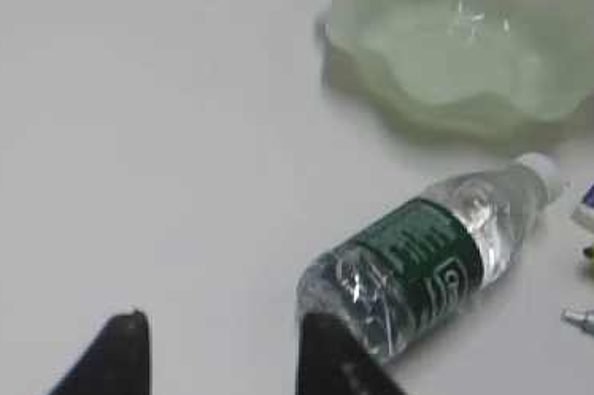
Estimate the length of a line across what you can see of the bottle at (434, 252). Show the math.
True size ≈ 5.8 cm
Edges: (403, 204), (467, 302)
Size in the image = √((467 − 403)² + (302 − 204)²) = 117 px
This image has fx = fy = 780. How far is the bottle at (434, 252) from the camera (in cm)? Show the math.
Distance from the camera = focal length × true size ÷ size in the image = 780 × 5.8 ÷ 117 = 38.7 cm
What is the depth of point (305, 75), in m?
0.571
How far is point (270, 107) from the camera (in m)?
0.545
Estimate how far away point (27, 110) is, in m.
0.523
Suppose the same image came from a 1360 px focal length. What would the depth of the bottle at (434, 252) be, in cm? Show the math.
Distance from the camera = focal length × true size ÷ size in the image = 1360 × 5.8 ÷ 117 = 67.4 cm
